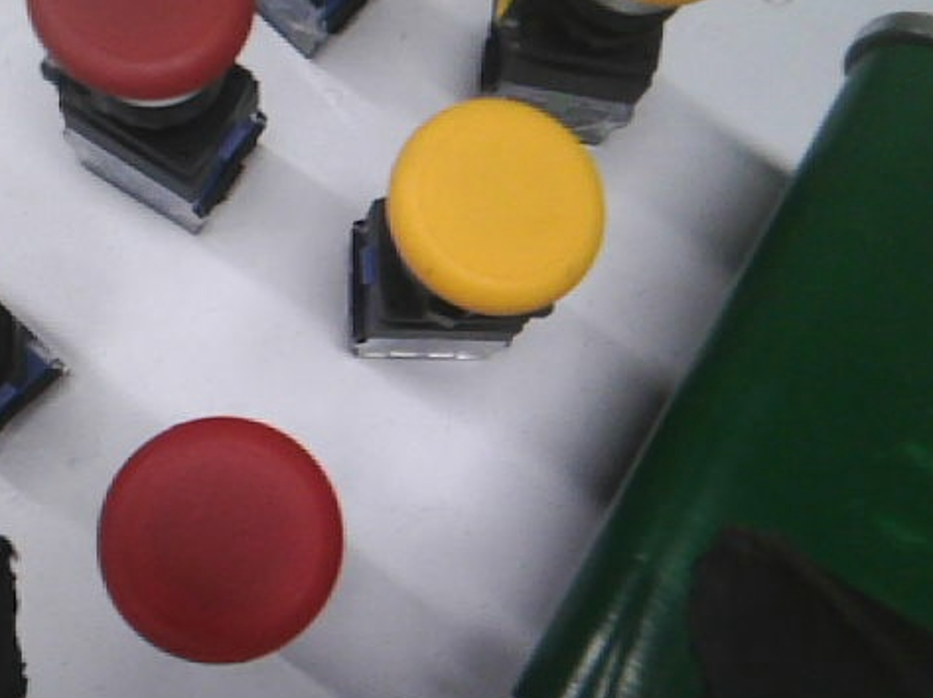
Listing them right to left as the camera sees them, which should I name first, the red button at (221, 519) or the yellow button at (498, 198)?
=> The yellow button
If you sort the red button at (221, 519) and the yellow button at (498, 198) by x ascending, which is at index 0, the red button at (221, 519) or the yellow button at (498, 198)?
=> The red button
